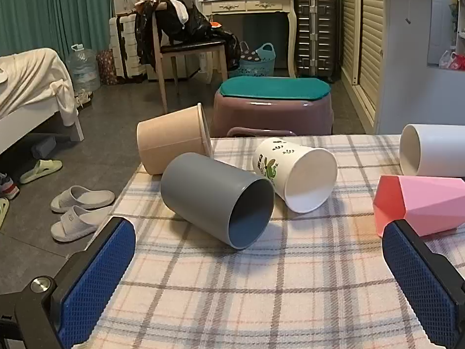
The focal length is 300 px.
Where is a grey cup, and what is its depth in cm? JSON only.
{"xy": [226, 201], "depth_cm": 25.1}
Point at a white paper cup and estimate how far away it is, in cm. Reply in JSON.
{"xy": [303, 174], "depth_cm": 30.6}
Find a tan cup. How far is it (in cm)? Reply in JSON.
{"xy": [174, 134], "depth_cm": 36.3}
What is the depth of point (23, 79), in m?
1.129
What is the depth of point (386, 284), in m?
0.222
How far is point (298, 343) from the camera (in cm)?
18.4
